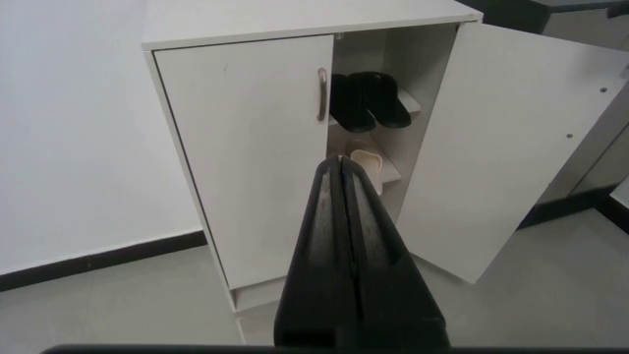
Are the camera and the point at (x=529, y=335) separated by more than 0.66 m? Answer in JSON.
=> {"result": true}
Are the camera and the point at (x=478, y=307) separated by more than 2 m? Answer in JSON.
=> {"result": false}
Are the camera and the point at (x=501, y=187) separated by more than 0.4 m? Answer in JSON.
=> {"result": true}
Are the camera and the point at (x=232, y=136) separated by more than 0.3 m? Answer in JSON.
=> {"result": true}
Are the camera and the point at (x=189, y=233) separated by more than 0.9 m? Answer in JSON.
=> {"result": true}
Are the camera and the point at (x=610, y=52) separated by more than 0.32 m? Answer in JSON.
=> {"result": true}
